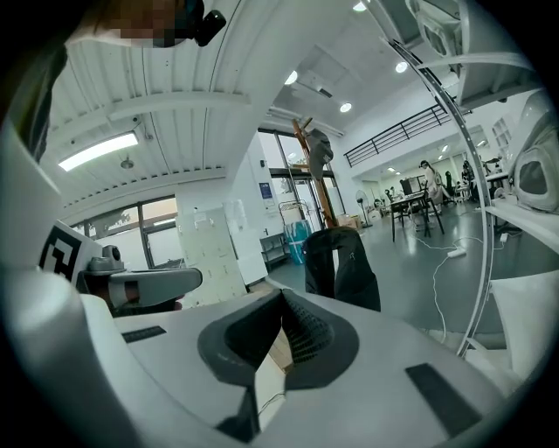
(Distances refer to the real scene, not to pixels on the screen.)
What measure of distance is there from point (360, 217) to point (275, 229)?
13.381ft

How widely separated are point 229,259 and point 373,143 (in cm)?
709.5

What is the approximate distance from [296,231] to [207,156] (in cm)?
241.6

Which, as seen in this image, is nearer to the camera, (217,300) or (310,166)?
(310,166)

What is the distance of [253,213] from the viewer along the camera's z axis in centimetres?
322.5

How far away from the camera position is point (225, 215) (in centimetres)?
251.4

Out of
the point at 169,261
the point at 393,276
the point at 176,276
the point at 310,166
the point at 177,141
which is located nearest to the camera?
the point at 176,276

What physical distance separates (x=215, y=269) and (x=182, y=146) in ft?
7.51

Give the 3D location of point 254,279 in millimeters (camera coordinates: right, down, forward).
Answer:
(-535, 1115, 2550)

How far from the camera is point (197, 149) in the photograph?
2.00 m

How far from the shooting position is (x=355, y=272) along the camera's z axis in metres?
0.42

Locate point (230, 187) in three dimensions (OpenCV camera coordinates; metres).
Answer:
(-1.237, -0.906, 3.041)

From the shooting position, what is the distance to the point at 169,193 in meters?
2.51

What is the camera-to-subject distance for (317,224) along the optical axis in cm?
475.0

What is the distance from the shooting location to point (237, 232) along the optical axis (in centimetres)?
257.0

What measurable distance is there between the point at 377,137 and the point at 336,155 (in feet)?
6.86

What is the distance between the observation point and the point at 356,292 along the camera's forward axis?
40.9 cm

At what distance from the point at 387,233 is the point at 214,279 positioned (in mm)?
4081

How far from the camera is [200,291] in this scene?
203.1 centimetres

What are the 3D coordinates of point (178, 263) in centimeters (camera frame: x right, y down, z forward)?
(-219.9, 83.9, 236.6)

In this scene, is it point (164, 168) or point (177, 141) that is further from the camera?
point (164, 168)

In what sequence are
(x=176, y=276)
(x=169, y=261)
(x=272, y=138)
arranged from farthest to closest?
(x=272, y=138) → (x=169, y=261) → (x=176, y=276)

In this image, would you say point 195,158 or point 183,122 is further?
point 195,158
